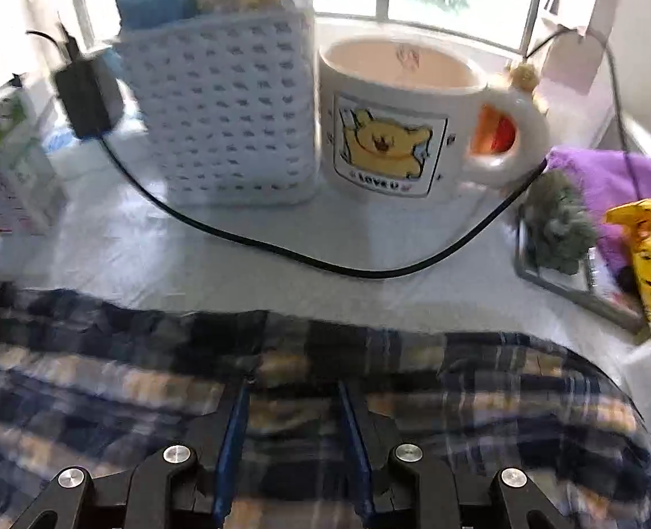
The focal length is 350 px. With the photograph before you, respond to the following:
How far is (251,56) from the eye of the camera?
134mm

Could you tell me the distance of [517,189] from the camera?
183mm

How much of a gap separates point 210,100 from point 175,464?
15.5 cm

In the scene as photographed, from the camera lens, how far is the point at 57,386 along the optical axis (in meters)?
0.120

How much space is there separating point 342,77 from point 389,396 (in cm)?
14.5

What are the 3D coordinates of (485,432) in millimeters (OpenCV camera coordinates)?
(62, 61, 112)

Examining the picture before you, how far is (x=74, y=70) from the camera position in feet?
0.584

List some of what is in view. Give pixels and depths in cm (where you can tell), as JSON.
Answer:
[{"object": "white basket", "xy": [227, 119], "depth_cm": 16.2}, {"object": "plaid pants", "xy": [158, 410], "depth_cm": 12.0}, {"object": "black cable", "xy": [369, 274]}, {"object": "grey plush", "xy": [560, 228], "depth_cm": 15.5}, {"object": "bear mug", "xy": [398, 131], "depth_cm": 16.5}]

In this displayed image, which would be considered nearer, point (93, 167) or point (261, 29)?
point (261, 29)

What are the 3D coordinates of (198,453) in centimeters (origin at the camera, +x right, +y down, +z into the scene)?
(-3.0, 4.4, 7.0)

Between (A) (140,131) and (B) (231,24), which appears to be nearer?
(B) (231,24)

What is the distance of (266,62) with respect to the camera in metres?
0.138

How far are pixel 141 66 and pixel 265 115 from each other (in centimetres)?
6.8

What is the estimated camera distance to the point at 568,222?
0.151m

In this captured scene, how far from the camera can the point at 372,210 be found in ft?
0.664

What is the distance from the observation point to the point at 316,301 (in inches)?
6.59

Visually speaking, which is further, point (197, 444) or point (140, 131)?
point (140, 131)

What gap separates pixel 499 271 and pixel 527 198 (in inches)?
2.08
